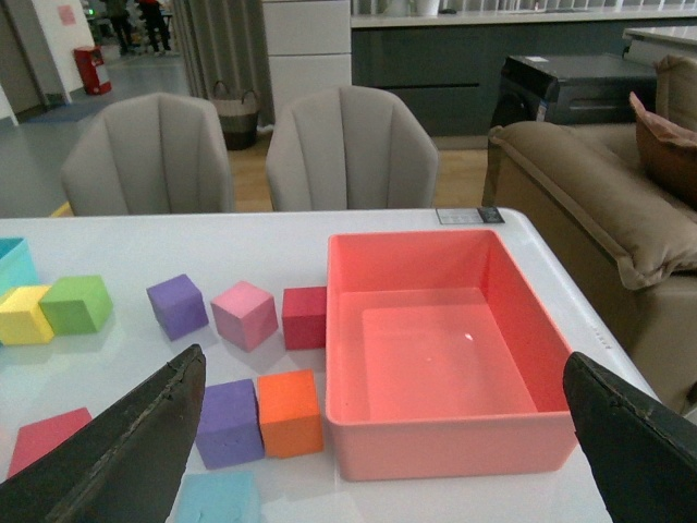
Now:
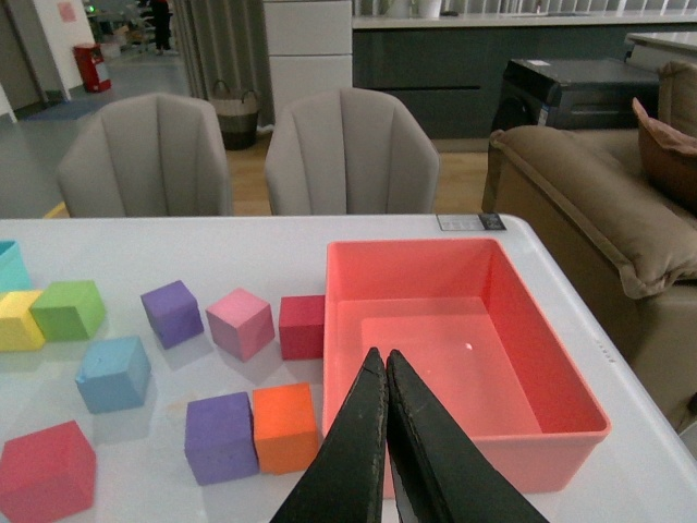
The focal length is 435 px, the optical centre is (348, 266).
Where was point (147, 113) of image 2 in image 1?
[149, 113]
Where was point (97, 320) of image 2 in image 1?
[104, 314]
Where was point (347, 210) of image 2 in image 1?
[348, 206]
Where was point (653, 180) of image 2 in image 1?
[651, 173]
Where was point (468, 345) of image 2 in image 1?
[468, 335]
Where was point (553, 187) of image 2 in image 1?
[552, 182]
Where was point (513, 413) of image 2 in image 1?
[511, 398]
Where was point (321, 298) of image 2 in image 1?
[323, 289]
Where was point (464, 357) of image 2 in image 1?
[464, 346]
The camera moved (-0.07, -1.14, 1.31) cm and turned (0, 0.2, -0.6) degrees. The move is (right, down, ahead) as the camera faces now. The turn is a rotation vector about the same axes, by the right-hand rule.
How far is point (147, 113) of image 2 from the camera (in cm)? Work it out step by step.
In image 1: (149, 113)
Lens distortion: small
With the camera's turn undone = (149, 113) rotated by (0, -0.2, 0.6) degrees = (149, 111)
Parallax in x = 149 − 147 = 2 px, too small to triangulate
Depth ≈ 111.3 cm
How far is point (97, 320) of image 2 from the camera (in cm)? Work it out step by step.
In image 1: (104, 314)
Lens distortion: small
With the camera's turn undone = (104, 314) rotated by (0, -0.2, 0.6) degrees = (102, 312)
Parallax in y = 312 − 320 = -8 px, too small to triangulate
Depth ≈ 63.1 cm
